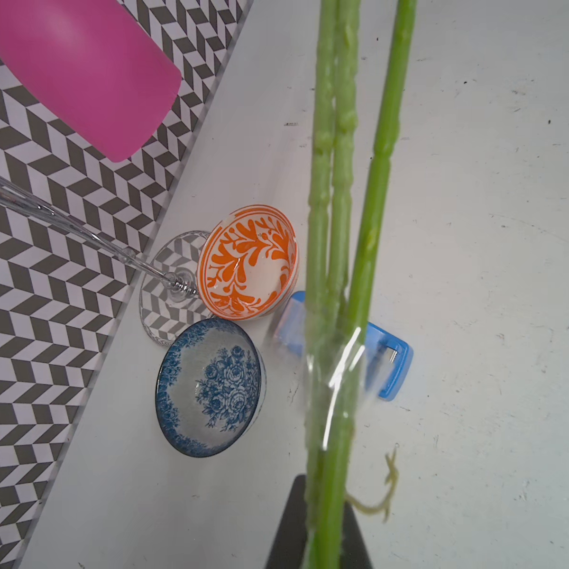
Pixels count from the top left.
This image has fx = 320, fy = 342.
- need width of the blue bowl at [209, 394]
Answer in a sentence.
- The breadth of the blue bowl at [209, 394] is about 11.0 centimeters.
- Find the distance between the blue bowl at [209, 394] and the camera. Answer in a sentence.
- The blue bowl at [209, 394] appears at a camera distance of 33.2 centimeters.
- Distance, the blue bowl at [209, 394] to the orange-patterned bowl at [247, 263]? Answer in a sentence.
- The distance of the blue bowl at [209, 394] from the orange-patterned bowl at [247, 263] is about 13.7 centimeters.
- Tell me the distance from the viewpoint to the orange-patterned bowl at [247, 263]. Answer in a sentence.
- The estimated depth of the orange-patterned bowl at [247, 263] from the camera is 35.5 centimeters.
